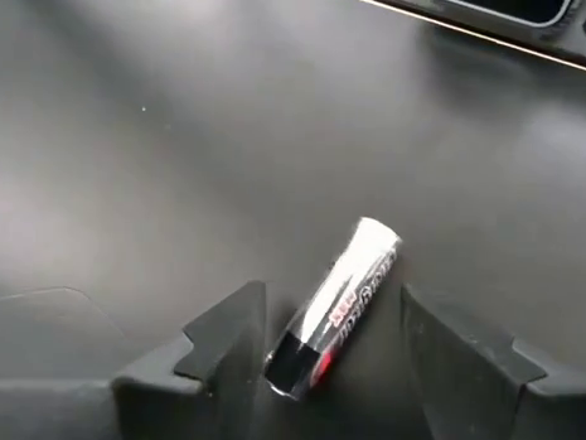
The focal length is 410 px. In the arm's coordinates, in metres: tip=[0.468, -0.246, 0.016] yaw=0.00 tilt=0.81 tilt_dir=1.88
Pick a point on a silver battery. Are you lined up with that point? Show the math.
Silver battery: pixel (340, 306)
Spot straight below the gripper: (336, 302)
Offset right in the image ~ 0.003 m
Offset up in the image ~ -0.003 m
Image right, in the arm's axes = (cos(yaw), sin(yaw)) = (cos(0.00), sin(0.00)) = (1.000, 0.000)
Image up, in the arm's axes = (-sin(yaw), cos(yaw)) = (0.000, 1.000)
Move = offset right * image right + offset up * image up = 0.003 * (1.000, 0.000) + (-0.003) * (0.000, 1.000) = (0.003, -0.003) m
Goal = tip + move = (0.468, -0.246) + (0.003, -0.003) = (0.471, -0.249) m
Distance to move = sqrt(0.003**2 + (-0.003)**2) = 0.004 m
Lined up (within 0.02 m)? 0.004 < 0.02, so yes
